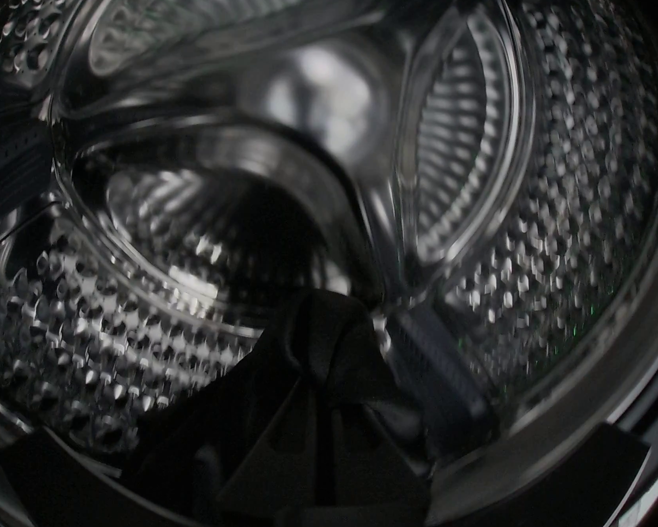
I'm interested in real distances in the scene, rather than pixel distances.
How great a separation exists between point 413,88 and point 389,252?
145 mm

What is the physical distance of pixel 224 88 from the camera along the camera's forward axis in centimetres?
9.2

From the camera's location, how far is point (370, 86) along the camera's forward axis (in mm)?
106

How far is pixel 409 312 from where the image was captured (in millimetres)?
253

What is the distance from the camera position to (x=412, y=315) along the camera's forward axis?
9.71 inches

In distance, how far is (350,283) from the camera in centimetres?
22.4

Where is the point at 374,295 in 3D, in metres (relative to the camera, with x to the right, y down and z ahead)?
(0.056, 0.039, 0.245)

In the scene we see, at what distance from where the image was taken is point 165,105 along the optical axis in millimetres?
90

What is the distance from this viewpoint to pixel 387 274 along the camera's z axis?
0.23 metres

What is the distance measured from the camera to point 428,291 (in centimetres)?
27.2

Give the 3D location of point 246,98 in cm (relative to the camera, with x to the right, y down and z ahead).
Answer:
(-4.9, -10.1, 9.8)

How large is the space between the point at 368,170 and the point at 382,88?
0.06 m

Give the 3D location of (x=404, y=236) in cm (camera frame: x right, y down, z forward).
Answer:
(7.5, -2.7, 19.8)

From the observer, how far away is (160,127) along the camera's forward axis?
98 millimetres

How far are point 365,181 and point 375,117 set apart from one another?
46 mm
